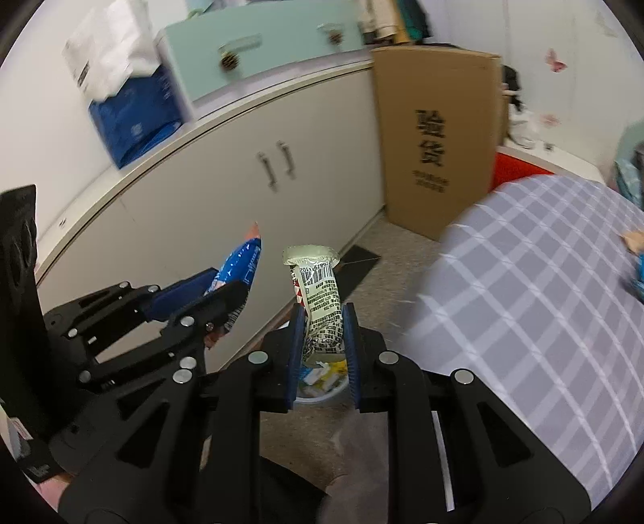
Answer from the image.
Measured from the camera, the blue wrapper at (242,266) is 147 millimeters away.
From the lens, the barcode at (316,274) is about 133 millimeters away.
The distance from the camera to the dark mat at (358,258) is 1105 millimeters.
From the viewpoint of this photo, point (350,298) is 973 millimeters away.
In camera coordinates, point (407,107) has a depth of 737 millimeters.
